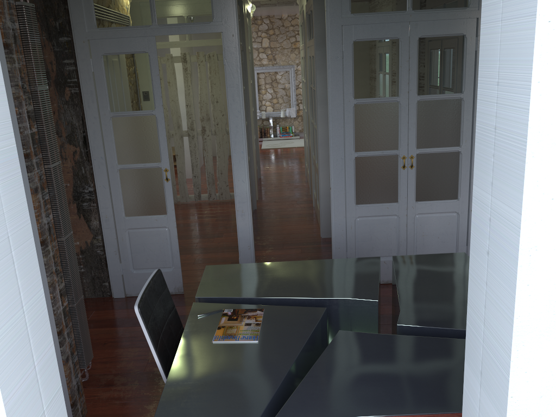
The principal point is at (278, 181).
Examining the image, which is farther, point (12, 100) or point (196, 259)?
point (196, 259)

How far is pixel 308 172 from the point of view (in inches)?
298

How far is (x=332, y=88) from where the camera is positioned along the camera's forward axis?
3784 millimetres

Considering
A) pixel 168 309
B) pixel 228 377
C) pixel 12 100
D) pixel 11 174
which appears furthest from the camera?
pixel 168 309

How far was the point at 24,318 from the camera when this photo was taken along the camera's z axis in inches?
38.9

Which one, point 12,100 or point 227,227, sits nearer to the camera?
point 12,100

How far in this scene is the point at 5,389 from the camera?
2.99ft

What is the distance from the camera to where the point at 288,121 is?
12276 mm

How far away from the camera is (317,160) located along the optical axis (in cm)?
523

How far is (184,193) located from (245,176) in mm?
3208

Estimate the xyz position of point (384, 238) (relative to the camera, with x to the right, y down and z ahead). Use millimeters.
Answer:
(914, 488, 4118)

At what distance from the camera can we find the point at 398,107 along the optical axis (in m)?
3.85

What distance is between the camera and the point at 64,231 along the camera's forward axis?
2586 mm

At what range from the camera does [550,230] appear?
3.41 feet

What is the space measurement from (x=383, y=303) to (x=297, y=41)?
907cm

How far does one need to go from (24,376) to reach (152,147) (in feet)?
10.1

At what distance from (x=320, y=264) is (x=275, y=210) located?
335 centimetres

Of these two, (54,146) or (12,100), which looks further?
(54,146)

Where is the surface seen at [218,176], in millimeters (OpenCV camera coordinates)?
(-855, -70, 6912)

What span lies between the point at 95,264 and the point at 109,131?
119 cm

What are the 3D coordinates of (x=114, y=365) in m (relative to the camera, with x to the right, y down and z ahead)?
(-1.11, 1.25, 3.27)

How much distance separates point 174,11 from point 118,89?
2.47 ft

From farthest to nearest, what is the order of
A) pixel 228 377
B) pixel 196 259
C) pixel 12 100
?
pixel 196 259, pixel 12 100, pixel 228 377
